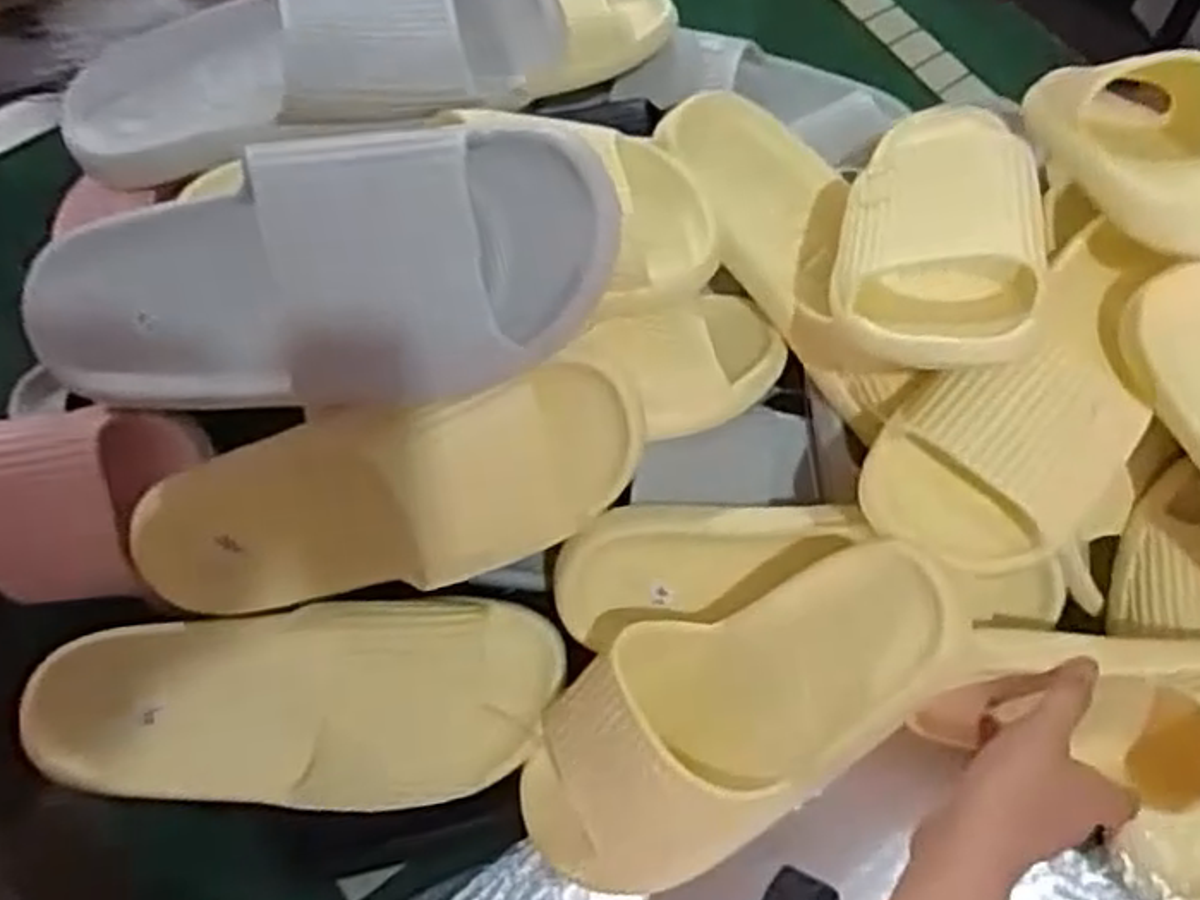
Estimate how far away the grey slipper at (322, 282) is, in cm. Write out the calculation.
Edge pixels: (21, 305), (619, 244)
Real size parallel to the image plane ≈ 26.7 cm
Size in the image = √((619 - 21)² + (305 - 244)²) = 601 px
Focal length ≈ 1090 px
Distance = focal length · real size / size in the image = 1090 · 26.7 / 601 = 48.4 cm
